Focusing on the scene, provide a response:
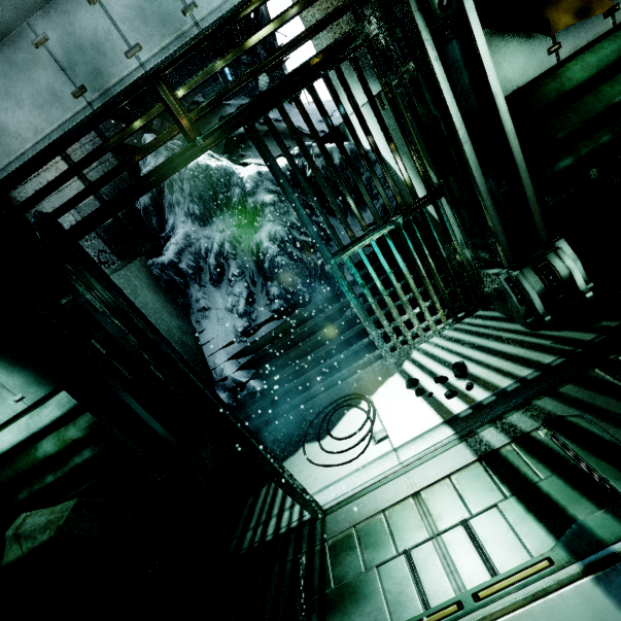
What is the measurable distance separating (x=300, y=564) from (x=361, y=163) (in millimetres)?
4526

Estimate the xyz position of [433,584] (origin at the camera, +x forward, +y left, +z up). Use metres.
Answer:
(2.07, -0.77, -1.72)

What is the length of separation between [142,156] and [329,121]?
5.48ft

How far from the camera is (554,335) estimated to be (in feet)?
10.0

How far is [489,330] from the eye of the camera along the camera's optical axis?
3556 mm

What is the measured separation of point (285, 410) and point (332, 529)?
1752 mm

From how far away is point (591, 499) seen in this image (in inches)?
77.9

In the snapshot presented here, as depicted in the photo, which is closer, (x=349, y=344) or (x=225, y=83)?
(x=349, y=344)

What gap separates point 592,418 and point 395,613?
186cm

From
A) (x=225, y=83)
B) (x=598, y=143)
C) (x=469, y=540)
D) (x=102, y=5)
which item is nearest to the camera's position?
(x=469, y=540)

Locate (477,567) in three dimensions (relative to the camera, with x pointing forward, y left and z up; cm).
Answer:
(202, -102, -157)

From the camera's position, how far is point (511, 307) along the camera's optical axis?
11.0 feet

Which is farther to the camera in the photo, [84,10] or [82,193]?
[82,193]

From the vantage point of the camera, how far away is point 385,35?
270 cm

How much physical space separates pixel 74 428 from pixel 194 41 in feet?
13.5

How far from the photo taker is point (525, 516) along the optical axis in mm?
2088

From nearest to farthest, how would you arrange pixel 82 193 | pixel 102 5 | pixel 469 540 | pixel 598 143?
pixel 469 540
pixel 102 5
pixel 82 193
pixel 598 143

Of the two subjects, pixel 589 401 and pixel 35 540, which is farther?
pixel 35 540

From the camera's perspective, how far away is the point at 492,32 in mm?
2755

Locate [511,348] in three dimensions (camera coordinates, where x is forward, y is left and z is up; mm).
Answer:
(3201, -1956, -371)

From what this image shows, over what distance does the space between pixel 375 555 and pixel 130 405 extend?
8.50 ft

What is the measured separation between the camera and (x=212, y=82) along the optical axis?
11.7 metres

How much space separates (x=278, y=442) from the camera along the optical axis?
3.97 meters
